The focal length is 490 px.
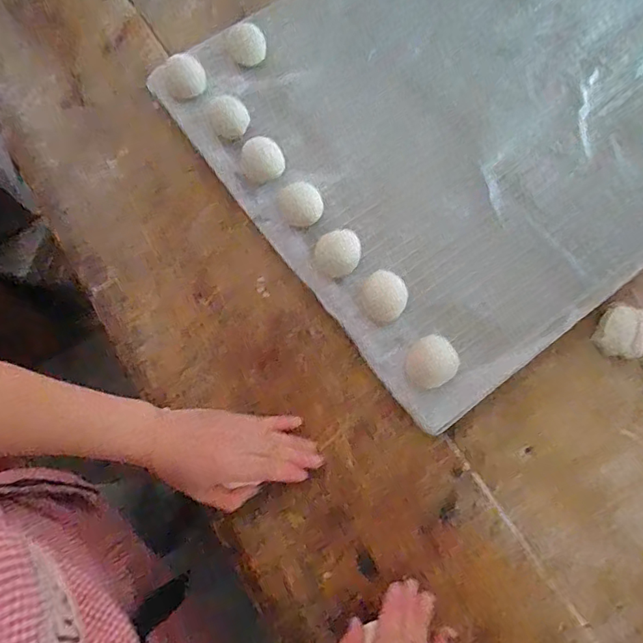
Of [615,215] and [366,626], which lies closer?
[366,626]

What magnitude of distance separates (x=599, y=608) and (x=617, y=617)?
16 mm

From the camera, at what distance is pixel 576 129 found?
543 millimetres

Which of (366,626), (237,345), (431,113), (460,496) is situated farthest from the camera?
(431,113)

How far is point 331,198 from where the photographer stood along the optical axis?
509mm

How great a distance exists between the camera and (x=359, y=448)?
466mm

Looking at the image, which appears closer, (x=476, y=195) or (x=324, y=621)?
(x=324, y=621)

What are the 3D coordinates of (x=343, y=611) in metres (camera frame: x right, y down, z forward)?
(0.019, 0.251, 0.427)

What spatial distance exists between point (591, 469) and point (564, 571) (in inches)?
3.67

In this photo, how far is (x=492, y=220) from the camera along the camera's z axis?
51.0 cm

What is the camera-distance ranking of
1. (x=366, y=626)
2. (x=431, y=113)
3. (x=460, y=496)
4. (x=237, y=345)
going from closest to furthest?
(x=366, y=626)
(x=460, y=496)
(x=237, y=345)
(x=431, y=113)

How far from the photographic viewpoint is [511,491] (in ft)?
1.48

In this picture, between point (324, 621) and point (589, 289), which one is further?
point (589, 289)

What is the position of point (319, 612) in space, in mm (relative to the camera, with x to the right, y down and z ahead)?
(-2, 254, 430)

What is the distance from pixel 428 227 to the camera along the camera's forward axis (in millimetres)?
514

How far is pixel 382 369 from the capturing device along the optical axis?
1.527ft

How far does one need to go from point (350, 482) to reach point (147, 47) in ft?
1.89

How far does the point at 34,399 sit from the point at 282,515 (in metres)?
0.23

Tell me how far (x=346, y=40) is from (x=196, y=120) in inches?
7.63

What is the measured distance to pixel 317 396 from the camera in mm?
481

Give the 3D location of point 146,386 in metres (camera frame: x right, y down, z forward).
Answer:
(-0.175, 0.065, 0.490)

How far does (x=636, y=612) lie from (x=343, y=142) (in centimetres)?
52.2

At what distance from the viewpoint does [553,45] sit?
1.923ft
